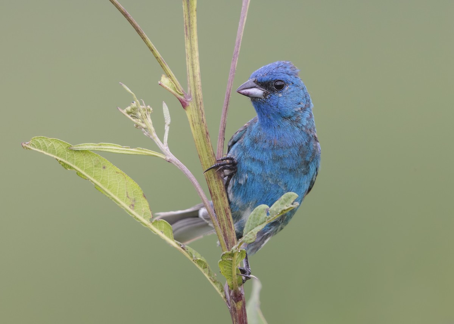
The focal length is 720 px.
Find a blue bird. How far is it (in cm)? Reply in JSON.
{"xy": [263, 156], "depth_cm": 34.3}
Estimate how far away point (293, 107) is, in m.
0.356
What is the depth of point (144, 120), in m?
0.235
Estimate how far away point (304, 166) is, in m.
0.354
